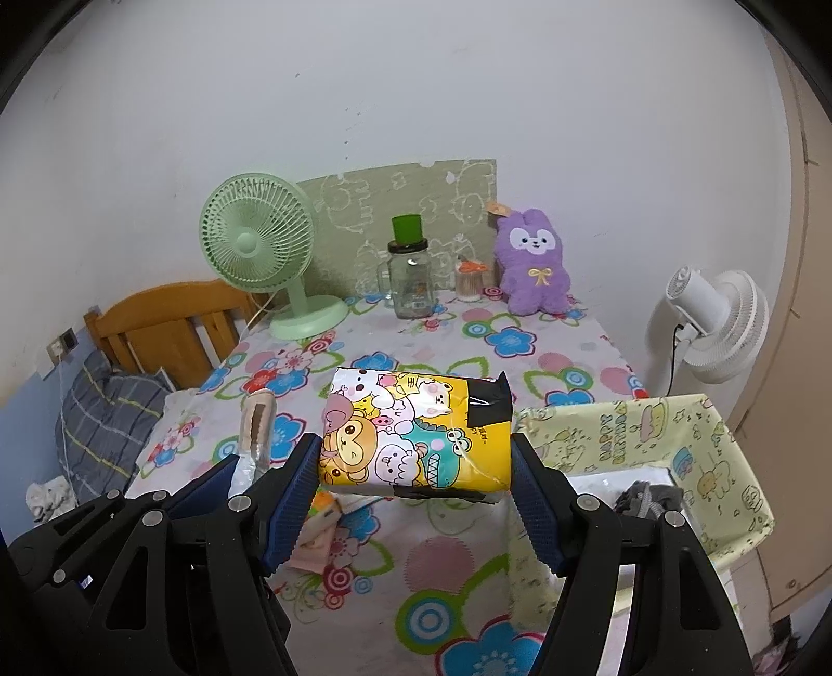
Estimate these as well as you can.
<question>In actual dimensions, is the purple plush toy or the cartoon-printed packet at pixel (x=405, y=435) shorter in length?</question>
<answer>The cartoon-printed packet.</answer>
<question>Would you say the cartoon-printed packet is closer to the viewer than the purple plush toy, or farther from the viewer?</question>
<answer>Closer.</answer>
<question>In the wrist camera image, which vertical direction is the cartoon-printed packet from the purple plush toy? Reply with down or up.</question>
<answer>Down.</answer>
